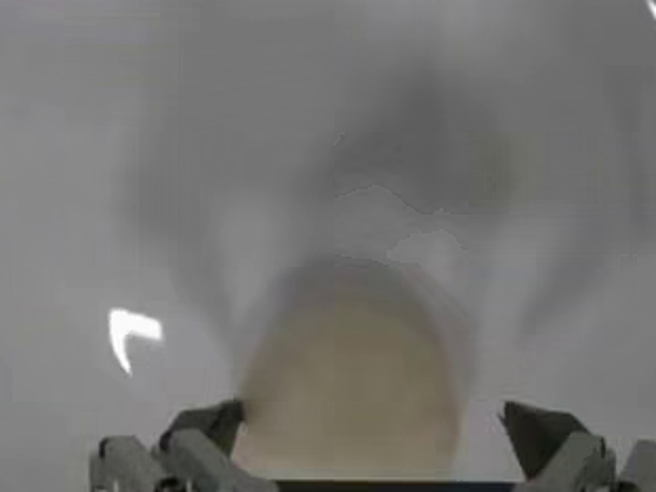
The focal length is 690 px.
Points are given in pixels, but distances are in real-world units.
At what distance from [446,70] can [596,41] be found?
2.11 inches

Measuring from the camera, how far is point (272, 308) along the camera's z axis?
9.89 inches

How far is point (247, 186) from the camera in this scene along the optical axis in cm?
24.6

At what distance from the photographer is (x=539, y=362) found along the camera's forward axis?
258 mm

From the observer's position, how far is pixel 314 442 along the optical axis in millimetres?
256

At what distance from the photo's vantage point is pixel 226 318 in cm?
25.0

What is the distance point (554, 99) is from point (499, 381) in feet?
0.35

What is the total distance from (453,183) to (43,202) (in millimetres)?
145

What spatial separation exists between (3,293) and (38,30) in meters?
0.09

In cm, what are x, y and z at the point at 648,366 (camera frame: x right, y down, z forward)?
(12.1, 4.6, 25.6)

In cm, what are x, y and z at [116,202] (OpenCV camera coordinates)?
(-7.4, -1.5, 24.2)

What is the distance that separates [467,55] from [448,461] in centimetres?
15.1

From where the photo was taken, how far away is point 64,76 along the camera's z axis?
234 millimetres

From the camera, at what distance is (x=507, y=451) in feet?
0.86

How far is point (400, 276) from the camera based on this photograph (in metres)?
0.25

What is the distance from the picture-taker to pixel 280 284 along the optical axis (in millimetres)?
251

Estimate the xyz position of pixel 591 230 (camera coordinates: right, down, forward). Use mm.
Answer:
(98, -6, 253)

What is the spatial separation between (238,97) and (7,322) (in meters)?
0.11
